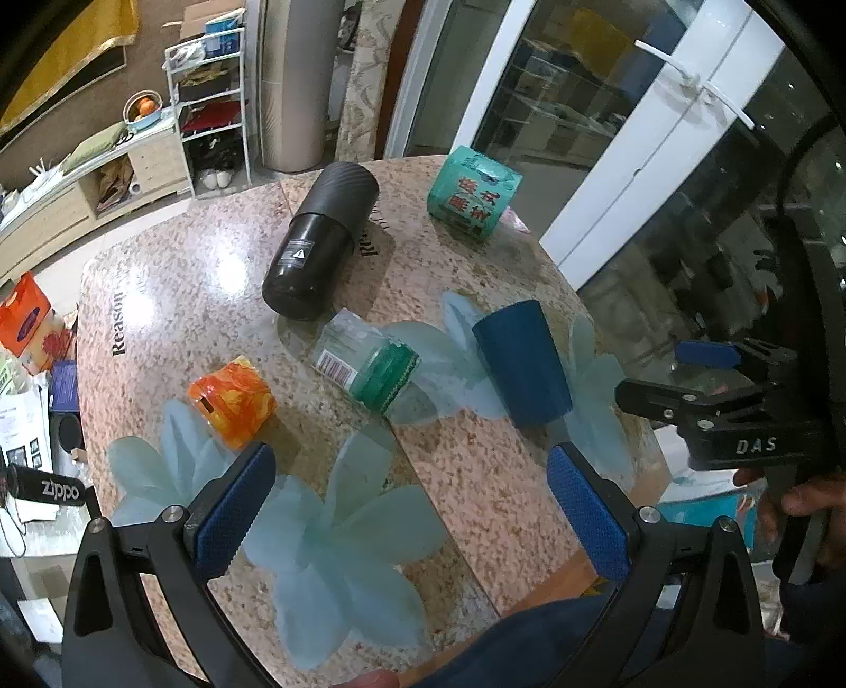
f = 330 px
Q: Which direction, left or right as seen in the image, should the green packet at (365, 361) be nudged to get it closer to the orange packet at (233, 397)?
A: Left.
Q: When the orange packet at (233, 397) is spotted after the green packet at (365, 361) during a straight side-to-side glance across the photo, toward which side, right or left, is the glance moving?
A: Left.
